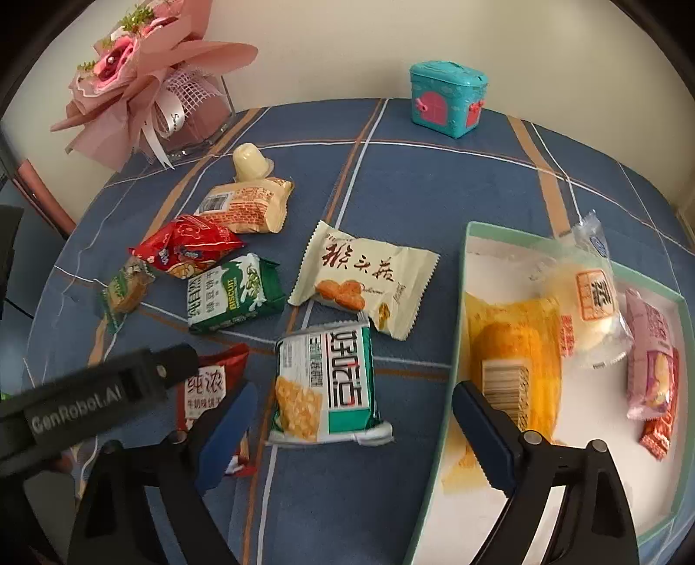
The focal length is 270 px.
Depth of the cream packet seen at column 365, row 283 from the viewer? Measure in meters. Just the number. 0.163
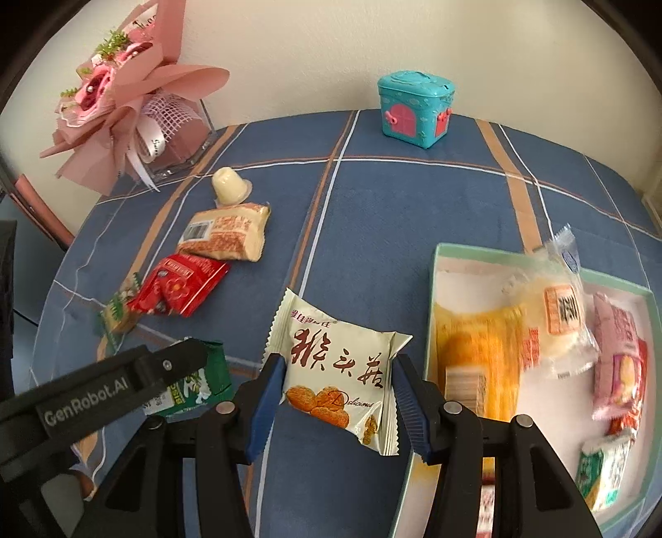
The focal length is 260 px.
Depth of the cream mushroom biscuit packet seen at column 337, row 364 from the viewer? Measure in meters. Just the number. 0.113
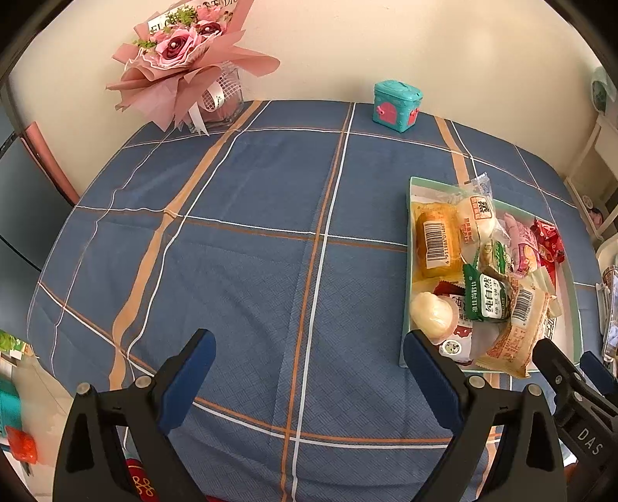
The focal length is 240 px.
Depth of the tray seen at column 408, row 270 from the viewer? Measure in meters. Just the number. 0.232
